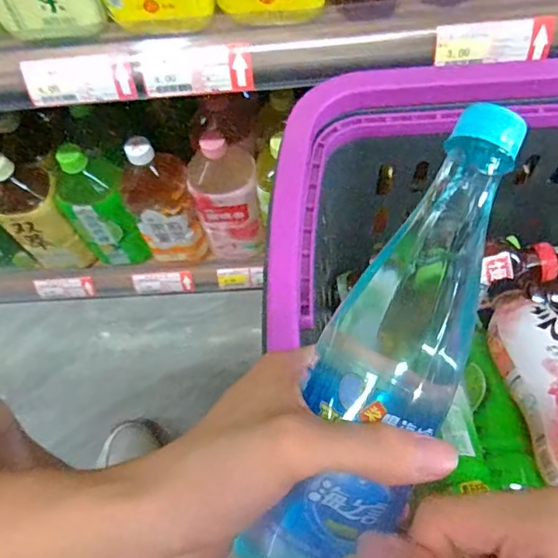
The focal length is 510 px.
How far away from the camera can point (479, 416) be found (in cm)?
45.7

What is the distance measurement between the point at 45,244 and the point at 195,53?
41.4cm

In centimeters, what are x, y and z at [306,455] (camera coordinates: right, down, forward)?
(1.1, 6.7, 18.8)

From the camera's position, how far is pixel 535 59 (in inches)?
17.39

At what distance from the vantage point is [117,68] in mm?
455

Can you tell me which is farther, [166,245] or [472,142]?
[166,245]

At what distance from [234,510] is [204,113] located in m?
0.558

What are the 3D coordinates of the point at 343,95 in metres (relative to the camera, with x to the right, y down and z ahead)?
(0.053, -0.147, 0.426)

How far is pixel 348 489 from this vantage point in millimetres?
199

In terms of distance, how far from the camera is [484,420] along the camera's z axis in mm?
454

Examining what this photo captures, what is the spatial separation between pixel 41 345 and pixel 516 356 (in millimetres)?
758

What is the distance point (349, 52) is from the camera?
455 millimetres

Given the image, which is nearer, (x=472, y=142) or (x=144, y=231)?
(x=472, y=142)

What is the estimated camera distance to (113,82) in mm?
462

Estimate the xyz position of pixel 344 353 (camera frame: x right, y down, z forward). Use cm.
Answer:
(2.9, 3.3, 22.0)

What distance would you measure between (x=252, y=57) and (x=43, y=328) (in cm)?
64.0

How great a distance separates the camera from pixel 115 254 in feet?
2.528

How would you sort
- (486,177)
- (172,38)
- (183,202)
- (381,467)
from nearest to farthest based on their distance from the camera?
(381,467) < (486,177) < (172,38) < (183,202)

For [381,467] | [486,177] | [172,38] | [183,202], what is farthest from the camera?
[183,202]

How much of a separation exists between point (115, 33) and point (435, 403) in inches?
15.57

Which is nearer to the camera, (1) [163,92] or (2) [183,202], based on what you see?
(1) [163,92]

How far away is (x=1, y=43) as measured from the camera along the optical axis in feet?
1.468

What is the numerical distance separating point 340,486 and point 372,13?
0.392 metres
